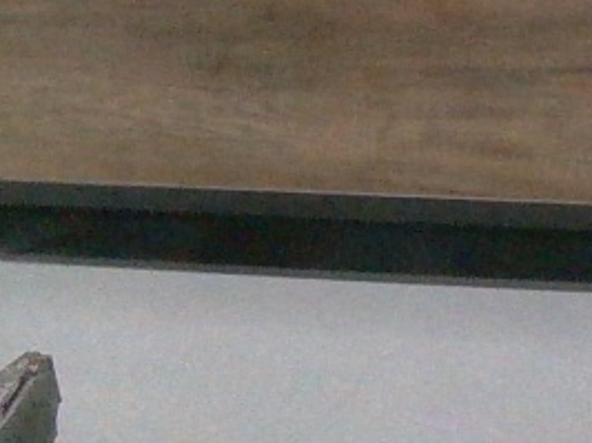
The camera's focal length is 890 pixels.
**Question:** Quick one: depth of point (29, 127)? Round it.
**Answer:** 89 cm.

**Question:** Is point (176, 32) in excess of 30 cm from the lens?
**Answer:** Yes.

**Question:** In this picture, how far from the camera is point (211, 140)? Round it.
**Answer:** 86 cm.

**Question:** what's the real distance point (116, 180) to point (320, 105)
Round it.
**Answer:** 23 cm.

